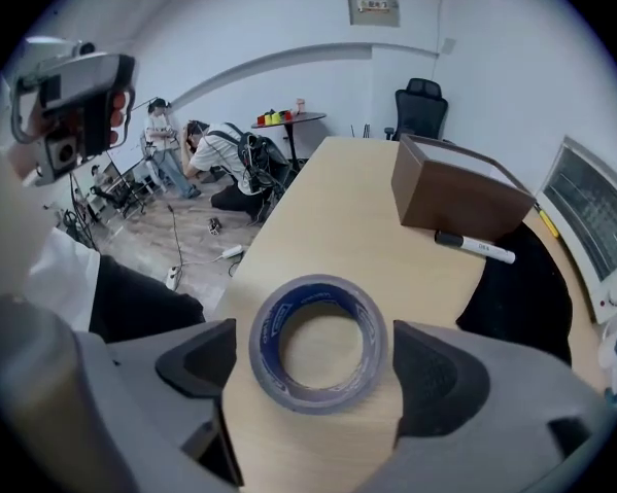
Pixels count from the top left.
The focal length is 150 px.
| point-to-point distance the wooden table at (329, 224)–the spot at (361, 360) (mm) | 168 |
| the spot at (208, 305) camera range (mm) | 994 |
| depth order the wooden table at (329, 224) vs the spot at (246, 271) - farther | wooden table at (329, 224) |
| the spot at (406, 139) observed depth (mm) | 185 |
| viewer distance to the spot at (308, 151) (mm) | 1944 |
| the spot at (363, 128) distance from viewpoint (mm) | 1503 |
| the spot at (361, 360) depth estimate (mm) | 109 |
